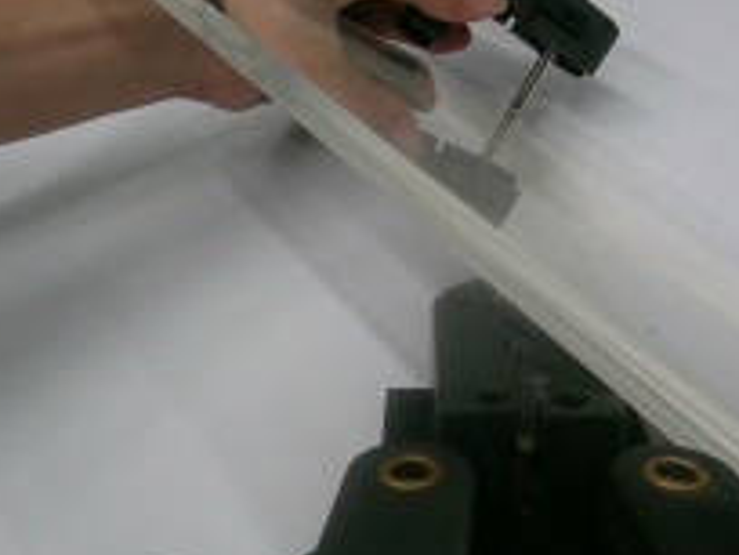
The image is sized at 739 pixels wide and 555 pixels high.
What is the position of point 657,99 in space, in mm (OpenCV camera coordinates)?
(142, -87, 382)

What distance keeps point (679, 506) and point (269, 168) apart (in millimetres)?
319

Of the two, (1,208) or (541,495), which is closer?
(541,495)

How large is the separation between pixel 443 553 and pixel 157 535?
20.0cm

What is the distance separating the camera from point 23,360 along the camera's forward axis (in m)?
0.298

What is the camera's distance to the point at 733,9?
43.7 cm

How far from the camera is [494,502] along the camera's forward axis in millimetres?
82

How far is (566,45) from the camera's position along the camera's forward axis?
0.340 m

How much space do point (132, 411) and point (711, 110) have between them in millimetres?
293

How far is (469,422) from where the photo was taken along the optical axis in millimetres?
80

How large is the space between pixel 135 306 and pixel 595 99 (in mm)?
238

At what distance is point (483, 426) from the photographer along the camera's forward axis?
80mm

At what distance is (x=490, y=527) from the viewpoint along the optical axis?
82 mm

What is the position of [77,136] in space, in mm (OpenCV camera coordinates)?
(-144, -69, 402)

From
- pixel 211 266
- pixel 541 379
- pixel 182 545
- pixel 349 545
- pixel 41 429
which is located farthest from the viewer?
pixel 211 266

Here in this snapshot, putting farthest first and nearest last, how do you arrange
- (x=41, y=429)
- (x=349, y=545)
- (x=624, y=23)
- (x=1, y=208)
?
(x=624, y=23) → (x=1, y=208) → (x=41, y=429) → (x=349, y=545)

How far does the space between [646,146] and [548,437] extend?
0.308 m

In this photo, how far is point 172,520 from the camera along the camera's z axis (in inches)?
9.61

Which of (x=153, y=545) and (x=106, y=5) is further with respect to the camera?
(x=106, y=5)

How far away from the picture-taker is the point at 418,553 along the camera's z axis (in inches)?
2.44

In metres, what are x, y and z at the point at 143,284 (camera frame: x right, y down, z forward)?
(-0.090, 0.003, 0.321)

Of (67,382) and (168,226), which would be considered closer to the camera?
(67,382)

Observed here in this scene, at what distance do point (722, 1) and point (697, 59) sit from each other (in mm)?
67
